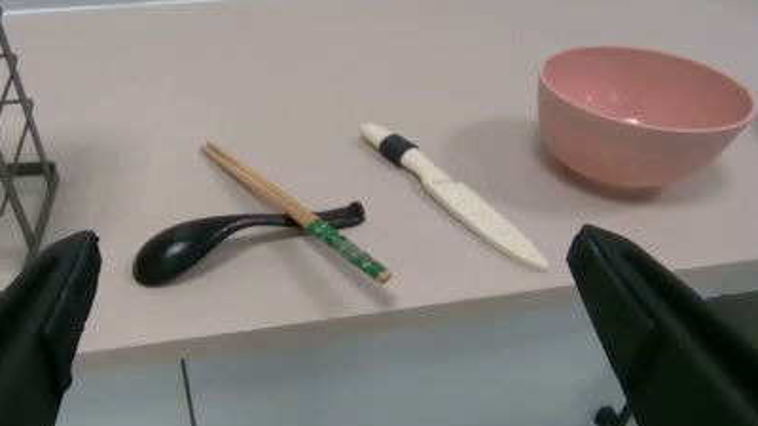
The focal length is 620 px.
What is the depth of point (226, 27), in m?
0.731
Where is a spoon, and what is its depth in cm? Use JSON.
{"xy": [177, 248], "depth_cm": 38.0}
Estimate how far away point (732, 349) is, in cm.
9.0
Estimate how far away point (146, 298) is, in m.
0.377
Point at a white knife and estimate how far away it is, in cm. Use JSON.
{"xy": [451, 194], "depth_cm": 45.0}
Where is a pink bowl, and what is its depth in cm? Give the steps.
Position in the image: (614, 120)
Edge pixels: (539, 118), (749, 118)
Apparent span = 749 − 539 = 210 px
Real span ≈ 14.3 cm
Distance = focal length × real span / apparent span = 620 × 14.3 / 210 = 42.2 cm
